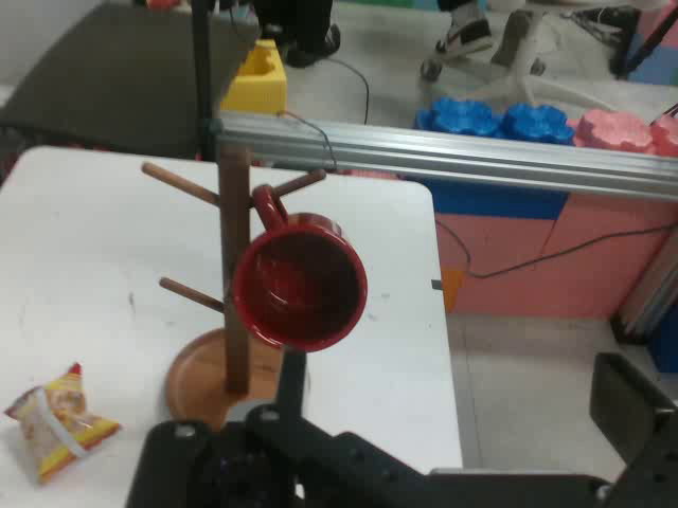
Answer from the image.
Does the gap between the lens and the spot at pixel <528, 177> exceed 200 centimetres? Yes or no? No.
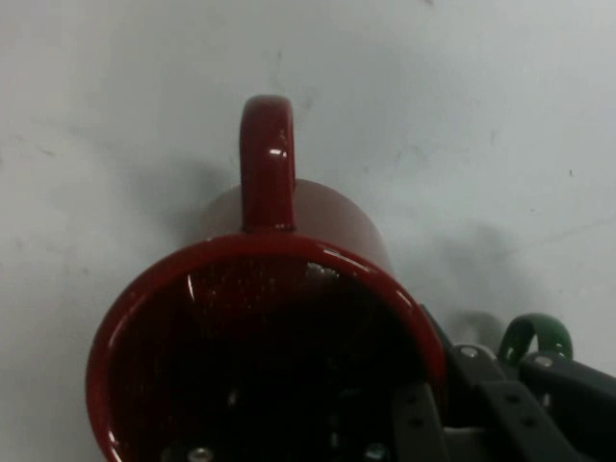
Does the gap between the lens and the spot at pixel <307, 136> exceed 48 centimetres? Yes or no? No.
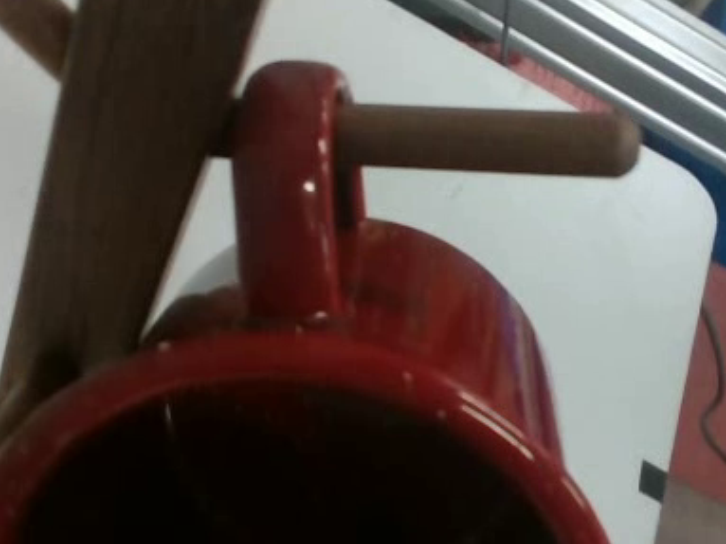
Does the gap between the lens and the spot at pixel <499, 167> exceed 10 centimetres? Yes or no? Yes.
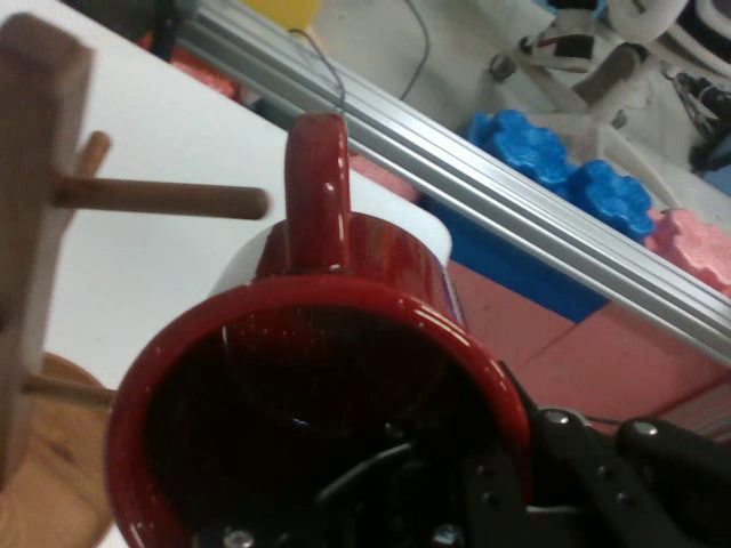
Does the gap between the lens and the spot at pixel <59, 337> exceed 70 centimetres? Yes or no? No.
